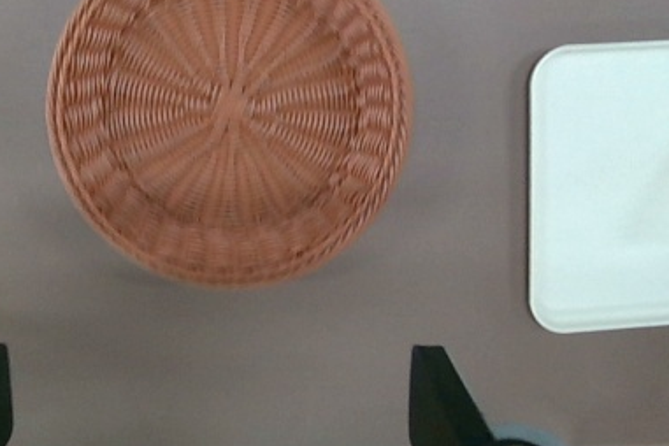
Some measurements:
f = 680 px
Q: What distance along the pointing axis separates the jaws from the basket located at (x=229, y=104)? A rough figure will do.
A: Estimated 43 cm.
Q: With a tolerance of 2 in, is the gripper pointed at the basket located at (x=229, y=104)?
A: Yep
